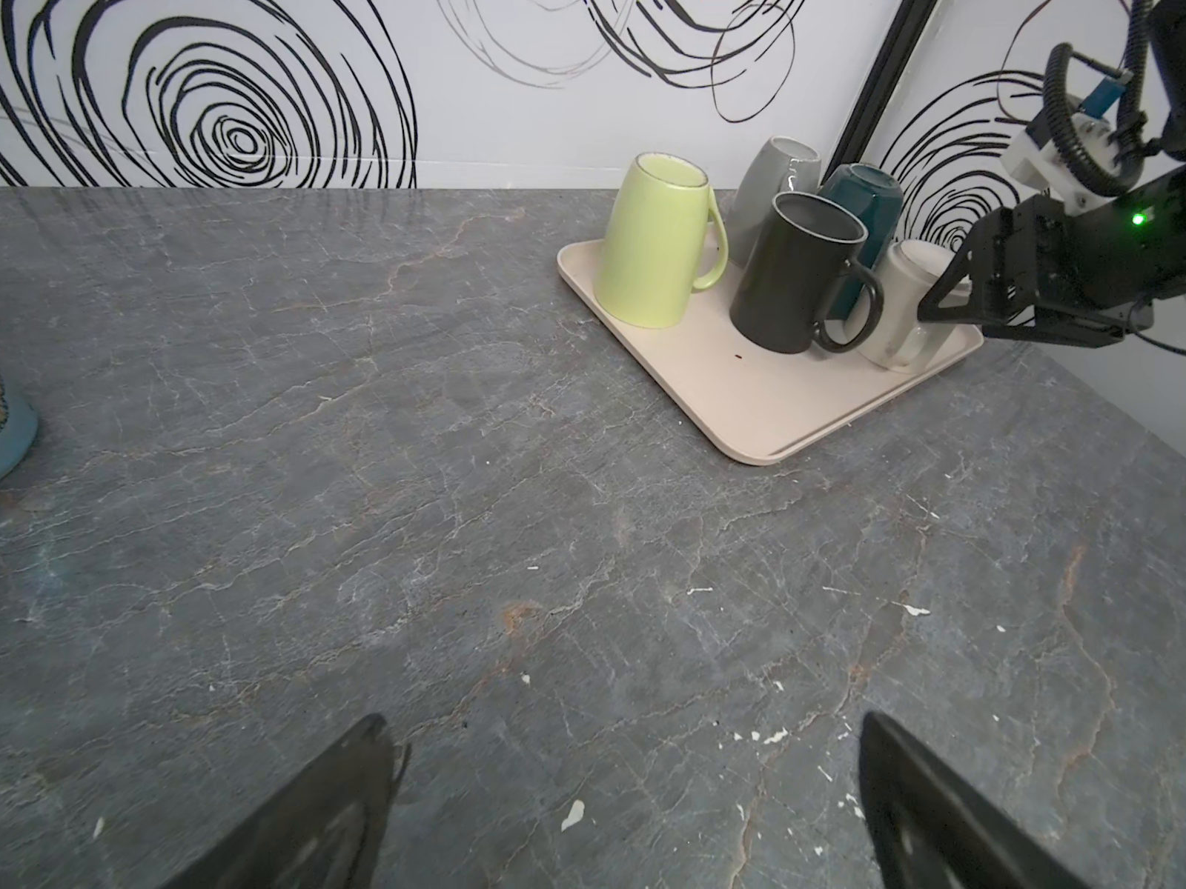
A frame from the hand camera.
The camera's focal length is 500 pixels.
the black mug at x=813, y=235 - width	4.3 in
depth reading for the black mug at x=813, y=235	14.6 in
